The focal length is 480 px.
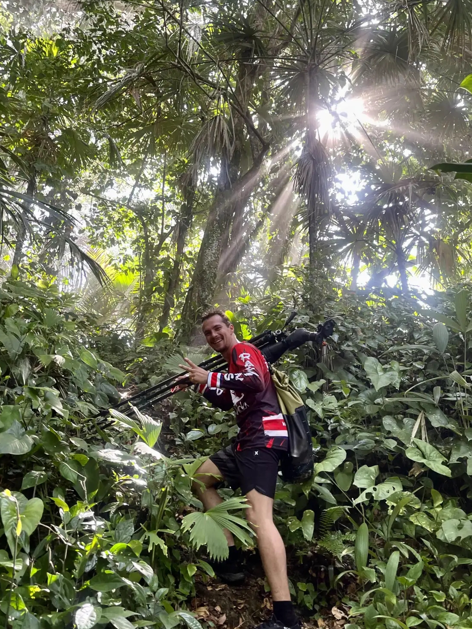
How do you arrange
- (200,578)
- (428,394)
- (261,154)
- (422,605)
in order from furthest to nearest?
(261,154), (428,394), (200,578), (422,605)

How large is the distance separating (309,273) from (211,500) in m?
2.98

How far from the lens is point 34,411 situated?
104 inches

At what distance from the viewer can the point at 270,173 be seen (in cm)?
994

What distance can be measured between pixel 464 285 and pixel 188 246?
7741 mm

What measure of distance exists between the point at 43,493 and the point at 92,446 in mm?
327

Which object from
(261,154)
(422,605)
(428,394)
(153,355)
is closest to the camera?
(422,605)

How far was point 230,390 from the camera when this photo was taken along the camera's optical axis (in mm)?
3090

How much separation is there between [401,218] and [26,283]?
6.05 metres

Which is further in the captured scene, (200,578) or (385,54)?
(385,54)

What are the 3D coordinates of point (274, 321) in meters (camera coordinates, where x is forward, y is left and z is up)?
(4.71, -0.38, -0.07)

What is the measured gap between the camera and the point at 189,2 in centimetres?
530

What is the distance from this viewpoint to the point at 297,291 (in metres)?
5.28

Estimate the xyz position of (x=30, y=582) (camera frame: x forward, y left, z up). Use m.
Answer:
(1.89, 0.77, -1.01)

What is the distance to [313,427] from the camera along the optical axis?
12.0 feet

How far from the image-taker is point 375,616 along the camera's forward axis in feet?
7.83

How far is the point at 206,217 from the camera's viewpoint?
31.1 feet

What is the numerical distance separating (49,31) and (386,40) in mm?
14355

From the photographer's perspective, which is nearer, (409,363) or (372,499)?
(372,499)

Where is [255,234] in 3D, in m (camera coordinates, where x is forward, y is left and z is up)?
(9.58, -0.40, 1.60)

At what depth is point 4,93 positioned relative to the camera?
2540 mm

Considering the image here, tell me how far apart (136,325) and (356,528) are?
515cm
